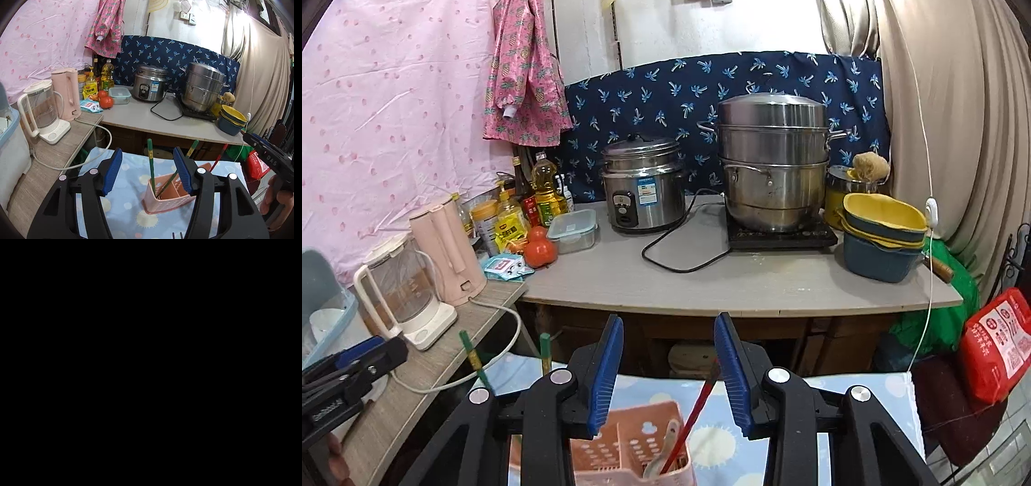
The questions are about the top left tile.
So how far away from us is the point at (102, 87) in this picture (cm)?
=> 82.0 cm
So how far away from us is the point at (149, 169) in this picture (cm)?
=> 40.2 cm
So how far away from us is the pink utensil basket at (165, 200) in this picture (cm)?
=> 18.2 cm
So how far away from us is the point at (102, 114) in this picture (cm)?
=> 62.0 cm
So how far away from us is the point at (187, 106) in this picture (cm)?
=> 76.5 cm
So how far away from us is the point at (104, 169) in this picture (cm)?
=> 7.9 cm
